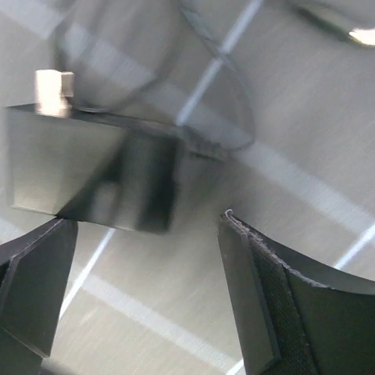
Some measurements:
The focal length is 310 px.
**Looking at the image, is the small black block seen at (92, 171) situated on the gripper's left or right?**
Left

